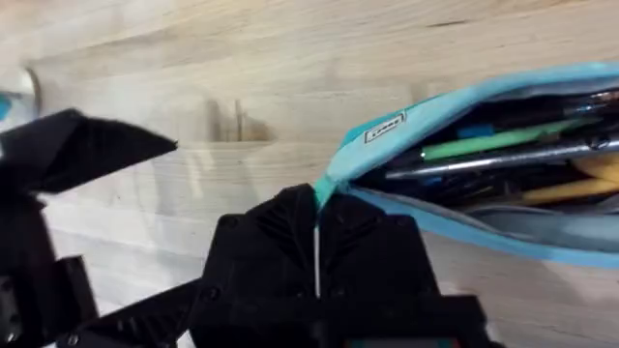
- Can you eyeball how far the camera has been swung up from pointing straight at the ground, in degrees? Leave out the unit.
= 29
